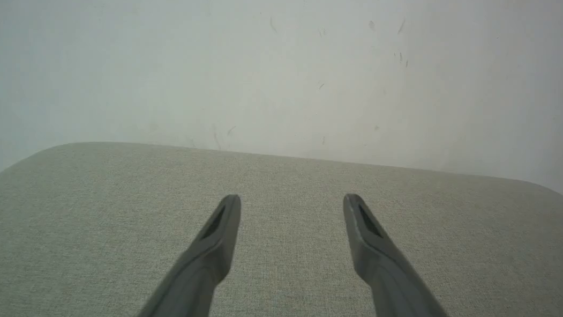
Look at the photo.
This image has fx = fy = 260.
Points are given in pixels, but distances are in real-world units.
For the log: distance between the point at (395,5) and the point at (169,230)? About 0.605m
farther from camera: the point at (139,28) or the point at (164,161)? The point at (139,28)
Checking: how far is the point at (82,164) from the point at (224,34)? About 0.373m
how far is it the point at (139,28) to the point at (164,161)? About 0.336m
